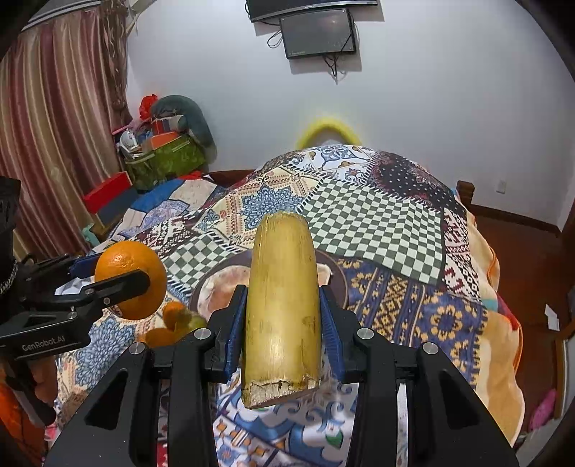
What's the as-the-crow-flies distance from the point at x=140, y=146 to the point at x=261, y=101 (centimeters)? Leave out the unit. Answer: 97
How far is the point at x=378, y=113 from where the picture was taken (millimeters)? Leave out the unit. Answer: 1038
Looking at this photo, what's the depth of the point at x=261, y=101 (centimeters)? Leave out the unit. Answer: 124
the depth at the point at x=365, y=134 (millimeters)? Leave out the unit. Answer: 1153
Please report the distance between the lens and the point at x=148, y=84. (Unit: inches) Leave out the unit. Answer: 53
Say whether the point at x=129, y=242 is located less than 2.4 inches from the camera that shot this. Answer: No
